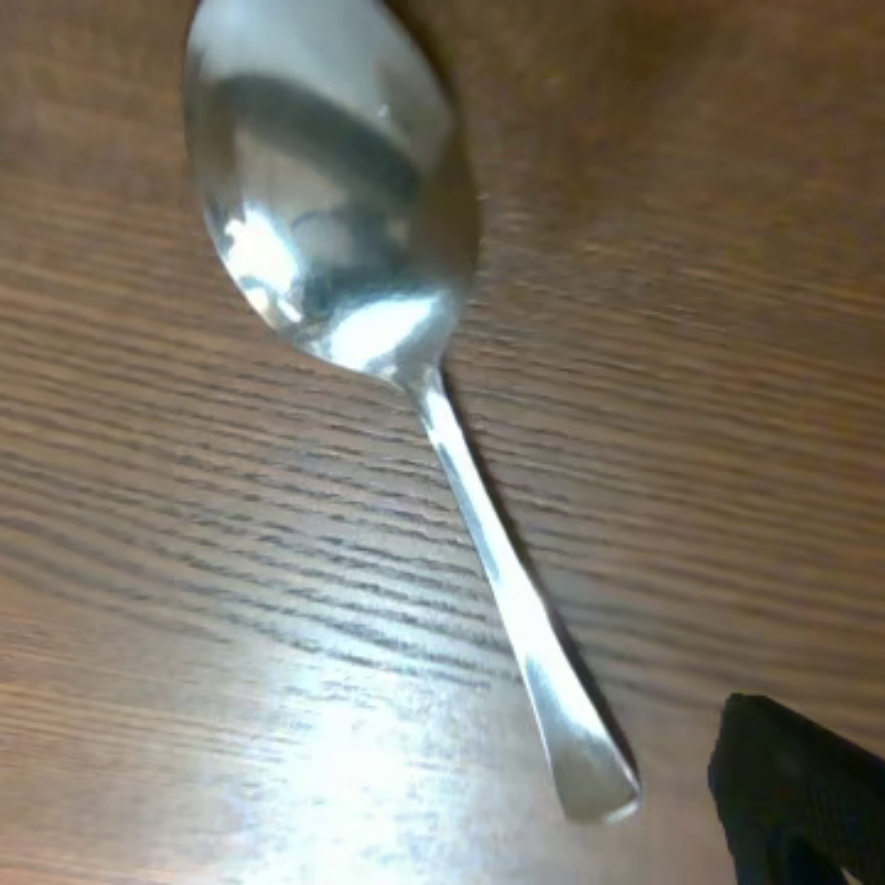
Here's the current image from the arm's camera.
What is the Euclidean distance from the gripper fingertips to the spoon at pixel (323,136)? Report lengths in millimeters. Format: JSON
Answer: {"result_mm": 86}
